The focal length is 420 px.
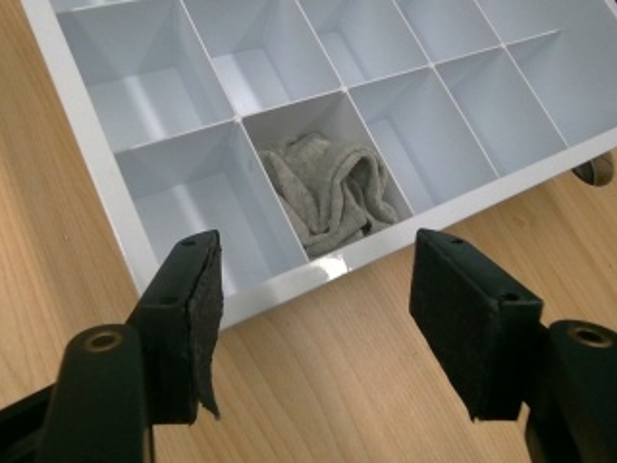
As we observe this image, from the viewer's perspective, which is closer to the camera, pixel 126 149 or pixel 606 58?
pixel 126 149

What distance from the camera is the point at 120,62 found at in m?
0.22

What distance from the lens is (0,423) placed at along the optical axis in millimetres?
57

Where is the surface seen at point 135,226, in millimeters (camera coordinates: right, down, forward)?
(-57, -2, 136)

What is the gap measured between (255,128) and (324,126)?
51mm

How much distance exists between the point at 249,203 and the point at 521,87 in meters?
0.18

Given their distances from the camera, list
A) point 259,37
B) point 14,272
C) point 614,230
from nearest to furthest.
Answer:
1. point 14,272
2. point 259,37
3. point 614,230

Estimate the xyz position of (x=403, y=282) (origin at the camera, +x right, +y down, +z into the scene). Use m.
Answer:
(0.057, 0.031, 0.255)

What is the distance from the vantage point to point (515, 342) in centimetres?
7.3

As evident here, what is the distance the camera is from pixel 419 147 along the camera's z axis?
27.3cm

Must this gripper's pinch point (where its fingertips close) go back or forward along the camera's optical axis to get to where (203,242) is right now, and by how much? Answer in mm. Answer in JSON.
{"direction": "back", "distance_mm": 18}

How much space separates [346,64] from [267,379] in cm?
21.2

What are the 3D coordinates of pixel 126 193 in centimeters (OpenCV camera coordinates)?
(-6.2, -1.3, 13.8)

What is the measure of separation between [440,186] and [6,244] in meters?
0.24

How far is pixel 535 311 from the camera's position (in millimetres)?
71

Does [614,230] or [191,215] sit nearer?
[191,215]

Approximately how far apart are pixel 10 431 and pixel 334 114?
205mm

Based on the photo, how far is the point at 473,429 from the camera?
24.0 centimetres

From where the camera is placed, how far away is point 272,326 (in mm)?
222

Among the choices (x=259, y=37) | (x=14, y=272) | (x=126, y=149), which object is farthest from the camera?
(x=259, y=37)

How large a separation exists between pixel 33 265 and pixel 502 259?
0.27 metres

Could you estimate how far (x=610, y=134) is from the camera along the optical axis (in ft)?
0.73

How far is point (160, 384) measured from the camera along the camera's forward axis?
2.77 inches

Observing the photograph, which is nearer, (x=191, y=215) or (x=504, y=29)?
(x=191, y=215)

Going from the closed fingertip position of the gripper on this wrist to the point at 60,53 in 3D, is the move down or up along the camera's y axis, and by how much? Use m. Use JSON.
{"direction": "up", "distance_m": 0.071}

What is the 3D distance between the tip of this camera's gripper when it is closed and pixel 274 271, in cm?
11.1

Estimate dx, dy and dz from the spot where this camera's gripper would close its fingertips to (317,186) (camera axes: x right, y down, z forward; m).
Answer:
(0.002, -0.029, 0.096)
